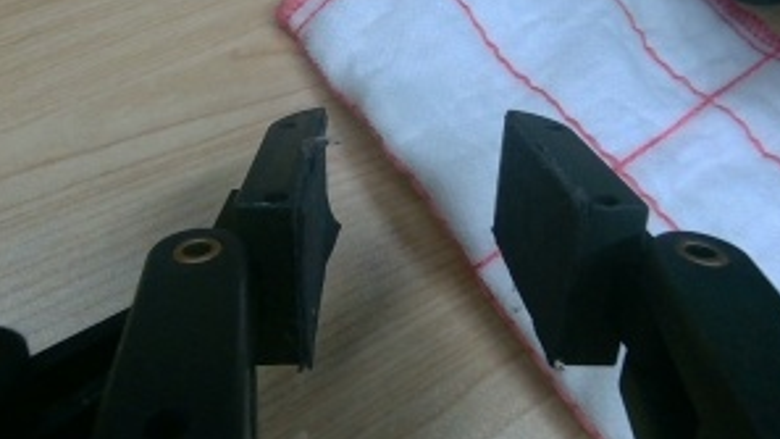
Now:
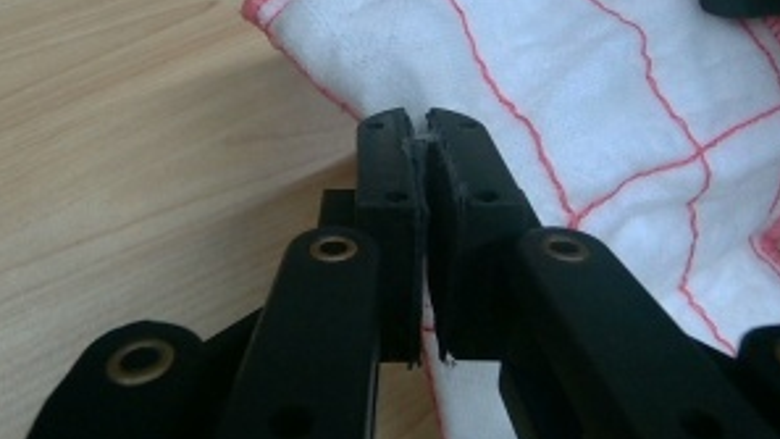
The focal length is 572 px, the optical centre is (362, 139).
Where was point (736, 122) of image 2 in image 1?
moved
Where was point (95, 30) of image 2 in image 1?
out of view
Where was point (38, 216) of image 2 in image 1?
out of view
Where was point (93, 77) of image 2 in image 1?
out of view
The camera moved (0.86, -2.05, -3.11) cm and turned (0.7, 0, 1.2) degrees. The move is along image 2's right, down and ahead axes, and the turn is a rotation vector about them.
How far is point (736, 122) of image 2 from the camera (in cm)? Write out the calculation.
In image 1: it moved, so can't triangulate
Estimated depth ≈ 15.2 cm
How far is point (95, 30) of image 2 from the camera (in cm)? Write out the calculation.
In image 1: out of view, so can't triangulate
Estimated depth ≈ 20.0 cm
